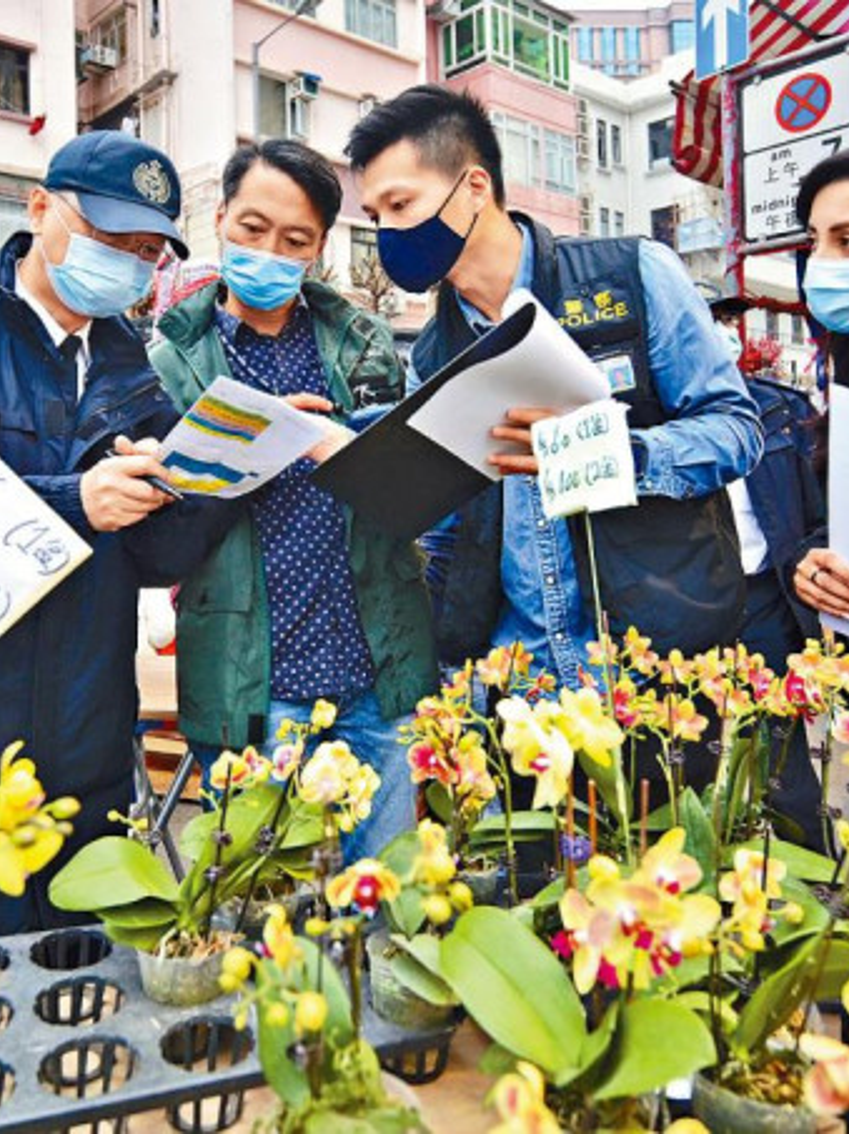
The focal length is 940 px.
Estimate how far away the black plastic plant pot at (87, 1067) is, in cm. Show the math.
Endpoints: (38, 1078), (136, 1058)
Physical size ≈ 9.0 cm
Apparent size = √((136 - 38)² + (1078 - 1058)²) = 100 px
Distance from the camera = focal length · physical size / apparent size = 940 · 9.0 / 100 = 84.6 cm
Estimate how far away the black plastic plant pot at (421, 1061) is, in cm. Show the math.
Endpoints: (381, 1064), (450, 1051)
Physical size ≈ 6.6 cm
Apparent size = √((450 - 381)² + (1064 - 1051)²) = 70 px
Distance from the camera = focal length · physical size / apparent size = 940 · 6.6 / 70 = 88.6 cm
